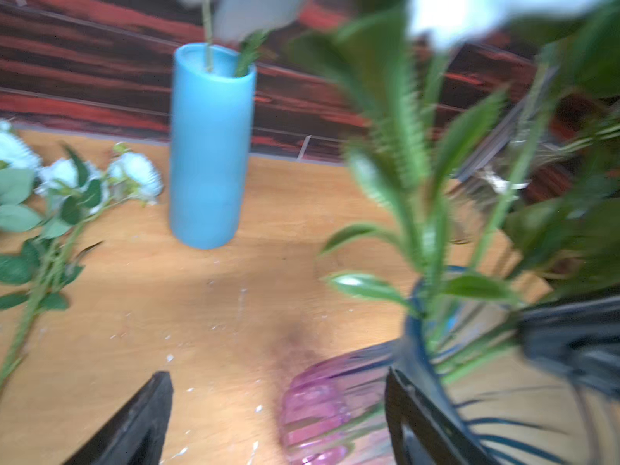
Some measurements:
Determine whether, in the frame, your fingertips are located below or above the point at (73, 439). The fingertips appear above the point at (73, 439) in the frame.
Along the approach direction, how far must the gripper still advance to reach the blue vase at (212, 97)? That'd be 0.194 m.
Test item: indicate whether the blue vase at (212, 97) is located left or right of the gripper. Left, that's it.
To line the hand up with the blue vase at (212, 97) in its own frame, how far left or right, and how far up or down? Shift 0.052 m left and 0.086 m up.
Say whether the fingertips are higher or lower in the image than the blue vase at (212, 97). The fingertips are lower in the image.
